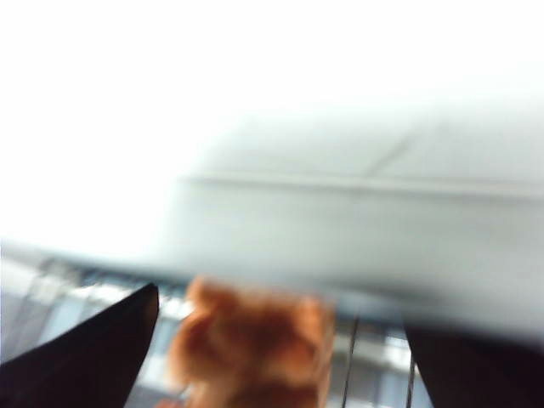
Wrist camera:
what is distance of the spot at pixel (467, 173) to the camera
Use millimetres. 92 millimetres
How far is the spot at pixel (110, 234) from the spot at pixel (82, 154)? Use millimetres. 28 millimetres
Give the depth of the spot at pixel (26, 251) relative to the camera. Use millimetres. 214 millimetres
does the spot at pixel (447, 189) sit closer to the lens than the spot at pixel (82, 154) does yes
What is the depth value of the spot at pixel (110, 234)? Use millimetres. 129 millimetres
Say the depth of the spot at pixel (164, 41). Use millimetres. 110 millimetres
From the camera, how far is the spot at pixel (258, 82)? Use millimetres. 104 millimetres
